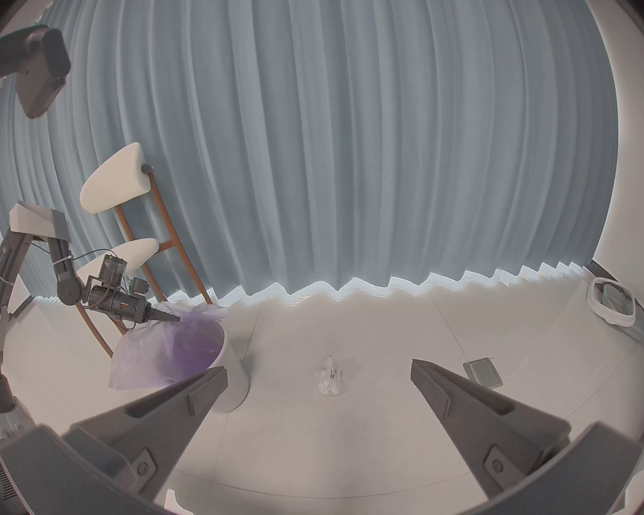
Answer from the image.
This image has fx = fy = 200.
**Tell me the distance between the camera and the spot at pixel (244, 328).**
0.803 metres.

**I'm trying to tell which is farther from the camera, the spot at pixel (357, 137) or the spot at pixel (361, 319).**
The spot at pixel (361, 319).

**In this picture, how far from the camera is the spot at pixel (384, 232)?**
0.787 metres.

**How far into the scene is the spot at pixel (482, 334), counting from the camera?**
0.627 metres.

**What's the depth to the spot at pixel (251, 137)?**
0.633 metres.

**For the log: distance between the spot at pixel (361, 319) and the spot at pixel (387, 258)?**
0.286 metres.

